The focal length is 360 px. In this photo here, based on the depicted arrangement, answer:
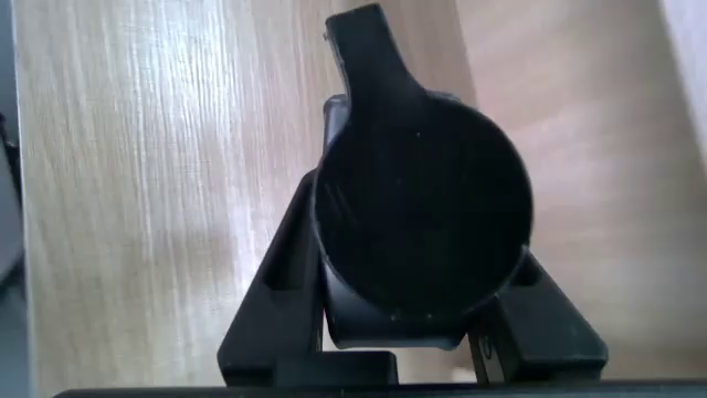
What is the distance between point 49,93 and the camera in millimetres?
234

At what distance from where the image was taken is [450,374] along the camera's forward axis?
0.37 metres

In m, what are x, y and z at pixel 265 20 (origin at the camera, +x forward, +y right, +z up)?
(0.336, -0.082, 0.165)

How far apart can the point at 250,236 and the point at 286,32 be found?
199 mm

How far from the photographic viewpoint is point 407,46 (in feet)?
1.43

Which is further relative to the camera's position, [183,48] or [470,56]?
[470,56]

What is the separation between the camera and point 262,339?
0.07m

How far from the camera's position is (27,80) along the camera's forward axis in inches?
9.01

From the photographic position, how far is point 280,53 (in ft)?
1.11

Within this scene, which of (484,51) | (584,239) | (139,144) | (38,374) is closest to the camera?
(38,374)

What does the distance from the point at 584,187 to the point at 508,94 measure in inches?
5.80

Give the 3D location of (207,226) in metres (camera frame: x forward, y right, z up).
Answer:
(0.272, -0.111, -0.022)

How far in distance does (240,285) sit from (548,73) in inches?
15.88

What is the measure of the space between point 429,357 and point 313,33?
0.35 m

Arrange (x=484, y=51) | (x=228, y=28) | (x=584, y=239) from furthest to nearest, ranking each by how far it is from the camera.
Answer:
(x=484, y=51) → (x=584, y=239) → (x=228, y=28)

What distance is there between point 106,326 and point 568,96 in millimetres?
475

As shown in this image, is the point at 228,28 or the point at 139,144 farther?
the point at 228,28

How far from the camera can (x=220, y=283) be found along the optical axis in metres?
0.27

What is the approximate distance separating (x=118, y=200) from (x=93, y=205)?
15 mm

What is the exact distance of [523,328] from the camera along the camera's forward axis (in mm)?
71

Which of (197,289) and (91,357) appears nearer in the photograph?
(91,357)

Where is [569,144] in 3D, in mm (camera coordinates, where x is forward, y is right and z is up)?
(405, 244, 59)

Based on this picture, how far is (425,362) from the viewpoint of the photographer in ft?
1.17
